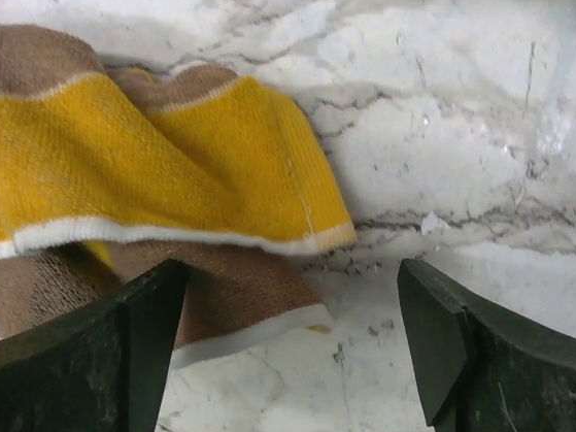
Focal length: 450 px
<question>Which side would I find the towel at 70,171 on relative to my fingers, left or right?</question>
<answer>Left.</answer>
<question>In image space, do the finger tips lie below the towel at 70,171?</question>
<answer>Yes.</answer>
